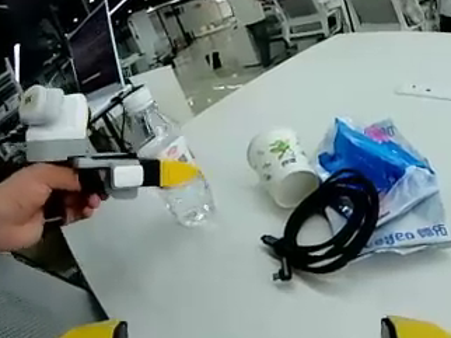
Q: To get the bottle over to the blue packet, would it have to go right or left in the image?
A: right
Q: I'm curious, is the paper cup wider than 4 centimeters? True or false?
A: true
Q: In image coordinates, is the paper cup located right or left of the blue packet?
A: left
